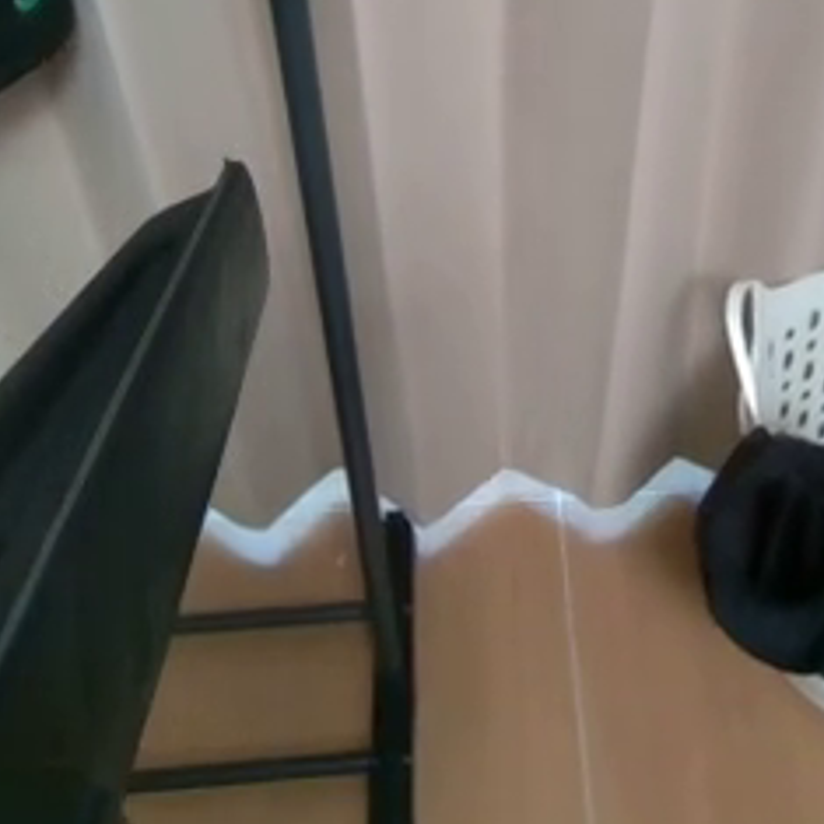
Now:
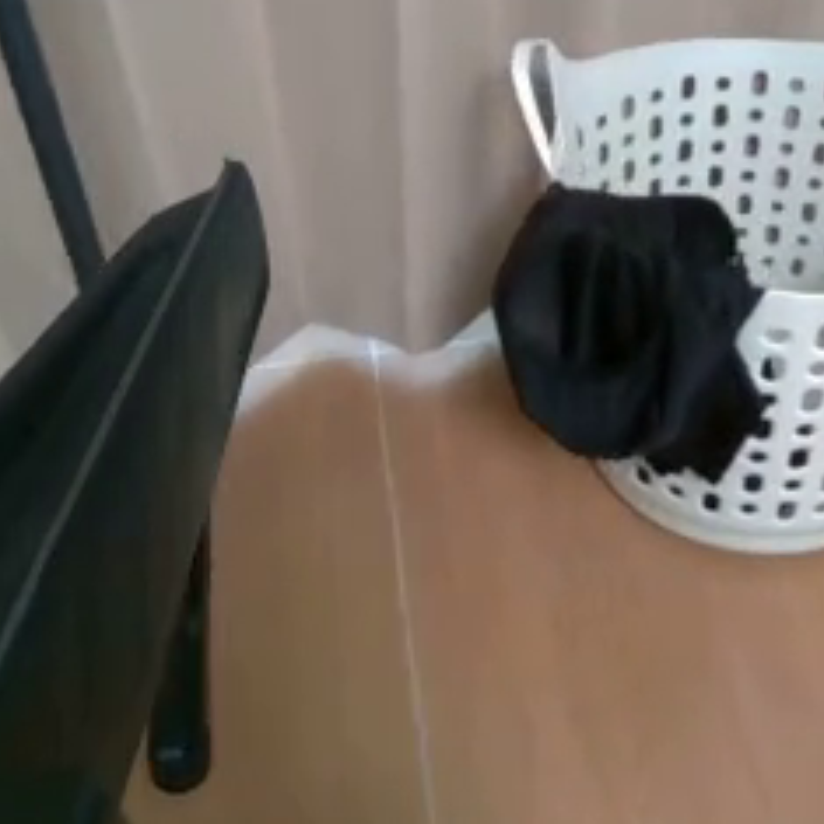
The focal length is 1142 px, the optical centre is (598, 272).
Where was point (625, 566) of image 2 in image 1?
[780, 736]
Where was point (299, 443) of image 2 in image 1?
[490, 580]
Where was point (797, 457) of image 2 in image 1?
out of view
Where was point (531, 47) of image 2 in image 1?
[743, 289]
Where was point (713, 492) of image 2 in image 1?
out of view
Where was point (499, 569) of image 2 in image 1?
[668, 728]
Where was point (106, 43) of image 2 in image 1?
[379, 260]
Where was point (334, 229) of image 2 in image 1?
[540, 396]
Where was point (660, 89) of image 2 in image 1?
out of view
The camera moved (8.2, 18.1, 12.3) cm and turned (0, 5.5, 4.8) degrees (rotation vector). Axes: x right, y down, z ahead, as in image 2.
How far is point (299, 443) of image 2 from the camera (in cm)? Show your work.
Match in image 1: (490, 580)
Lens distortion: small
With the camera's turn undone = (490, 580) rotated by (0, -5.5, -4.8) degrees = (405, 597)
Shift in y = 597 - 443 = 154 px
Pixels from centre = 597 - 272 = 325 px
Depth = (focal length * move down - pixels from centre * move ahead) / shift = (1142 * 18.1 - 325 * 12.3) / 154 = (20670.2 - 3997.5) / 154 = 16672.7 / 154 = 108.3 cm
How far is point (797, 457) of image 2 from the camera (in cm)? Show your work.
Match in image 1: out of view, so can't triangulate
Depth by eye ≈ 88.3 cm
